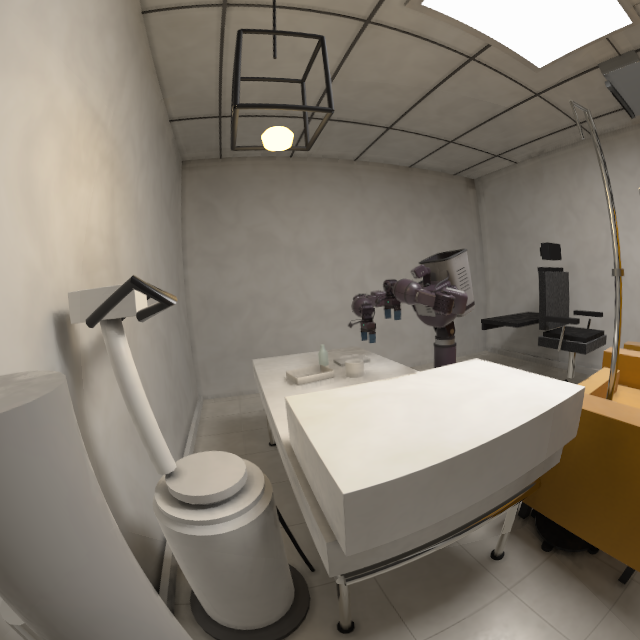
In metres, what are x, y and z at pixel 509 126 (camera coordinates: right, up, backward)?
(2.151, 2.196, -2.511)

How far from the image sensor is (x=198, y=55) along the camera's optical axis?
1.456 meters

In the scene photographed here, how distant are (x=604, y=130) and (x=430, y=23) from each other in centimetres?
272.2

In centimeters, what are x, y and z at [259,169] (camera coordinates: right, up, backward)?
(-76.0, 189.2, -347.5)

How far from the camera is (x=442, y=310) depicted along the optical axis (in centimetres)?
133.4

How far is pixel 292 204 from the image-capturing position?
3638 mm

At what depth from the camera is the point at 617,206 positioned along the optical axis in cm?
216.7

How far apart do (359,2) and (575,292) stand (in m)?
3.932

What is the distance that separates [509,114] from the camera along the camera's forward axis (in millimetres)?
2261

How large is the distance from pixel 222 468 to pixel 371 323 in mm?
1132

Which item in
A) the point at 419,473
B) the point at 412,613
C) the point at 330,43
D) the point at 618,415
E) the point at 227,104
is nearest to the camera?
the point at 419,473

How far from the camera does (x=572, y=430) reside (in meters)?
0.704

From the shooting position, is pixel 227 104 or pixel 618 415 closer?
pixel 618 415

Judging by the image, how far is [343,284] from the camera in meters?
3.916

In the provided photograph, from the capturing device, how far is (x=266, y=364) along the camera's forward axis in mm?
2203

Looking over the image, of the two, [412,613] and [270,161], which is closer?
[412,613]

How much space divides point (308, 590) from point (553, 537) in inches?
45.86

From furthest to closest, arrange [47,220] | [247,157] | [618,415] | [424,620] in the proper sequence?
[247,157] → [424,620] → [618,415] → [47,220]

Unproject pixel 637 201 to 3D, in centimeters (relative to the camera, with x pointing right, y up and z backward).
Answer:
(354.3, 132.2, -188.4)

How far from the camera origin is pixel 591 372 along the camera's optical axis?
275.3cm

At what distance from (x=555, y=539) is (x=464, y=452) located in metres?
1.165

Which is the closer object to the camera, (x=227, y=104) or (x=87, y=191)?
(x=87, y=191)

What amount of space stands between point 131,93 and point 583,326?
496.8 cm
